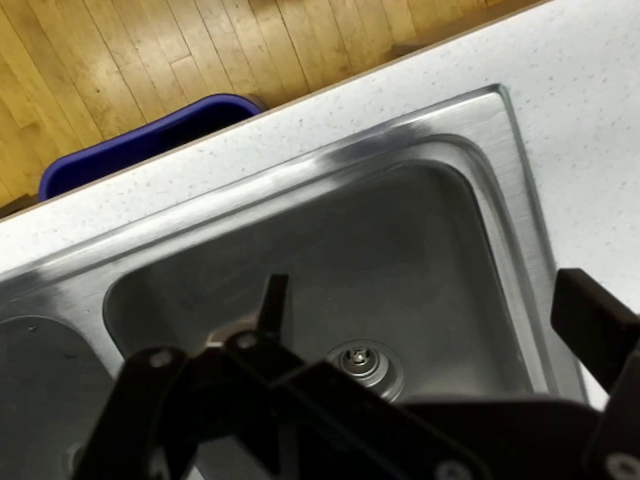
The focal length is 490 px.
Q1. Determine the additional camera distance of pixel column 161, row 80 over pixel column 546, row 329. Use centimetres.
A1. 72.8 centimeters

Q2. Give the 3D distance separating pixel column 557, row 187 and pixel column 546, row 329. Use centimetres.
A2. 14.0 centimeters

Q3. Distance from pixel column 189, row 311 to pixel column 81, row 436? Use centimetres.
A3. 25.1 centimeters

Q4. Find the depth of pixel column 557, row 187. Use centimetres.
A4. 41.7 centimeters

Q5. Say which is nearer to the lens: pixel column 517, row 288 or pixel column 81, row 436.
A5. pixel column 517, row 288

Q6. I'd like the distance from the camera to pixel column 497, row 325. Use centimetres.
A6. 51.0 centimeters

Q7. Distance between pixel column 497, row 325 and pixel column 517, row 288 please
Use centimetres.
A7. 7.3 centimeters

